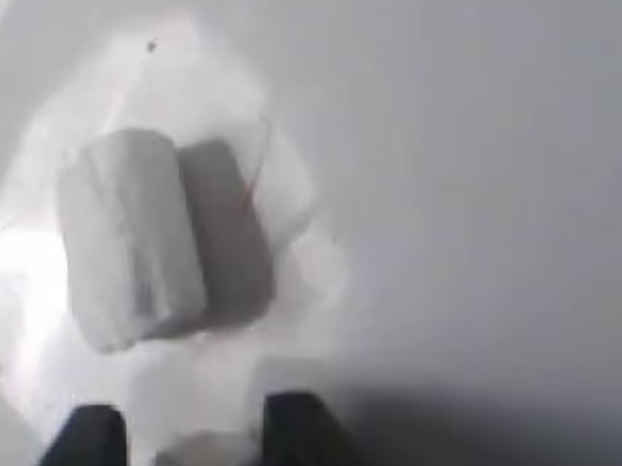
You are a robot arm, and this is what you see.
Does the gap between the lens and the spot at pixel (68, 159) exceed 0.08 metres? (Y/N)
Y

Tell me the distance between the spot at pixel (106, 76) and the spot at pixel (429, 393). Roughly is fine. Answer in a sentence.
My estimate is 0.06 metres.

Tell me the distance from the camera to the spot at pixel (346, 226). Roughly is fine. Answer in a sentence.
It's roughly 0.13 metres from the lens.

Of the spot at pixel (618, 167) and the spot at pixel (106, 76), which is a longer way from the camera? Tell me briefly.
Looks like the spot at pixel (106, 76).

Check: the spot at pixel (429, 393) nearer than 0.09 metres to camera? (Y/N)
N

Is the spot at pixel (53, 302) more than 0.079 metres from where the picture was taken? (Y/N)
Y

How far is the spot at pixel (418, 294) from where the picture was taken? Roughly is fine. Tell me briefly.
0.13 metres, roughly.

